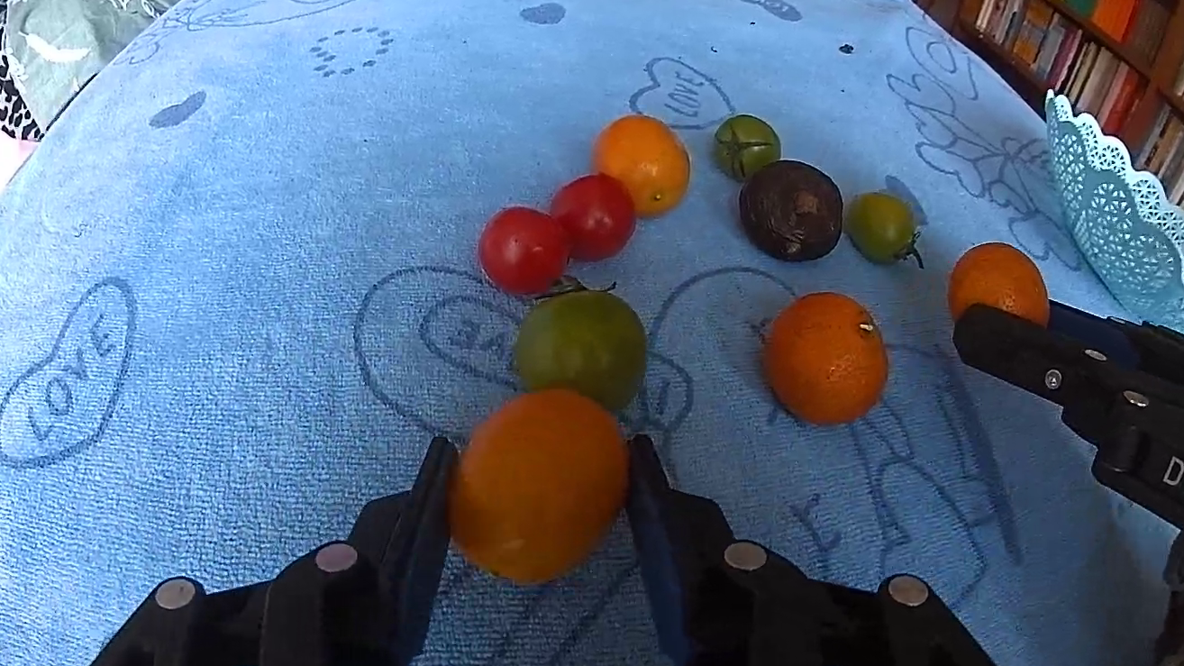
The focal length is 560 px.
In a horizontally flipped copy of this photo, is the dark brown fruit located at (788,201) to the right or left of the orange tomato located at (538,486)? Left.
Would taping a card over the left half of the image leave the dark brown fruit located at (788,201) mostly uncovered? Yes.
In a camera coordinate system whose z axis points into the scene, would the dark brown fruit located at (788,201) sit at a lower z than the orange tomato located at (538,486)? No.
